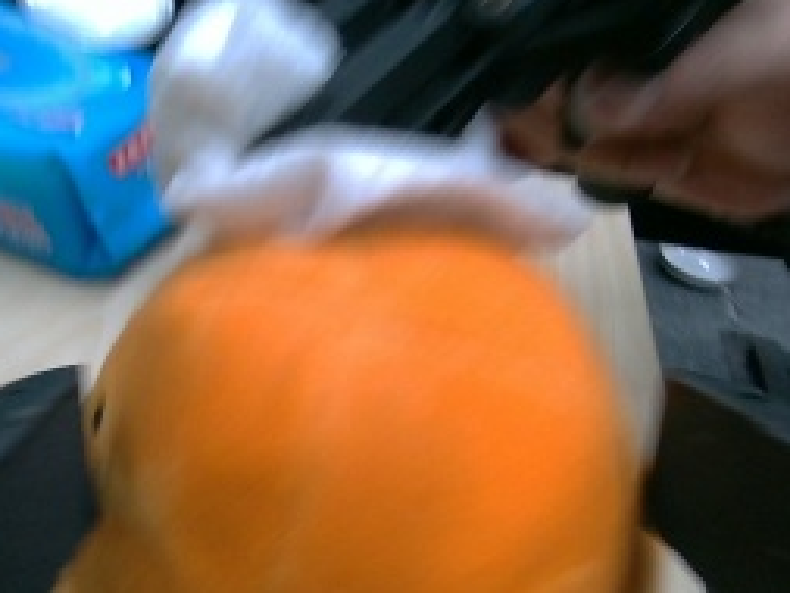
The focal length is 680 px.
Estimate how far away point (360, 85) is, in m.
0.100
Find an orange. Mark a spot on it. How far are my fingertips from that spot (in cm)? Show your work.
Where the fingertips would meet: at (366, 401), depth ≈ 11.4 cm
Orange: at (351, 482), depth ≈ 8.5 cm
Forward = object depth - fingertip depth = 8.5 - 11.4 = -2.9 cm
Right of the fingertips ≈ -0.4 cm
Down from the fingertips ≈ 0.8 cm
Distance = √(forward² + right² + down²) = √((-2.9)² + (-0.4)² + 0.8²) = 3.0 cm
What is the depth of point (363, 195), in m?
0.100
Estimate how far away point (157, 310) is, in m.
0.088
